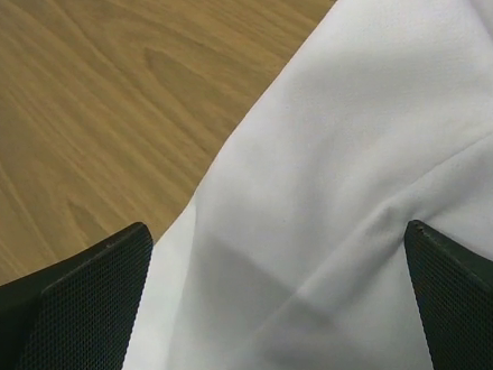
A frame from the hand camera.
Left of the end effector or right of it, where's the white shirt at (455,100)? Answer: The white shirt at (455,100)? right.
